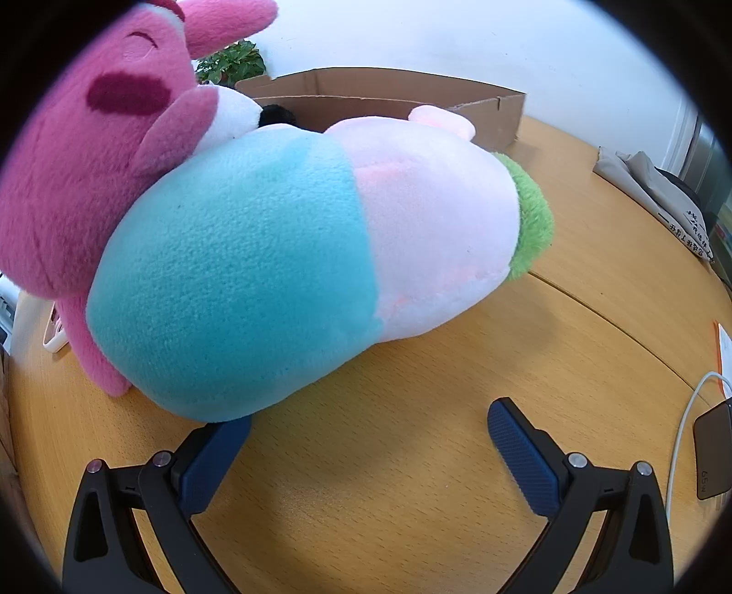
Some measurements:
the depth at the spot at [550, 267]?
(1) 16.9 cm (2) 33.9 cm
(1) 16.9 cm
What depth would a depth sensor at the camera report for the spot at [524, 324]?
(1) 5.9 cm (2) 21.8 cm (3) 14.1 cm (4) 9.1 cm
(3) 14.1 cm
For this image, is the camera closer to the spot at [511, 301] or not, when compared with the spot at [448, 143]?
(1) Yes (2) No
(2) No
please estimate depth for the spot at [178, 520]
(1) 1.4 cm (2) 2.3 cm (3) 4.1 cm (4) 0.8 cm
(3) 4.1 cm
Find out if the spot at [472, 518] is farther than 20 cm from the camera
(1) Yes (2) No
(2) No
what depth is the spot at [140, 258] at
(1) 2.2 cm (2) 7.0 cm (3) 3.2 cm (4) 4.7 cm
(4) 4.7 cm
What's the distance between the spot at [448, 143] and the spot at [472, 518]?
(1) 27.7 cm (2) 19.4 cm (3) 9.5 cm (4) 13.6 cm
(4) 13.6 cm
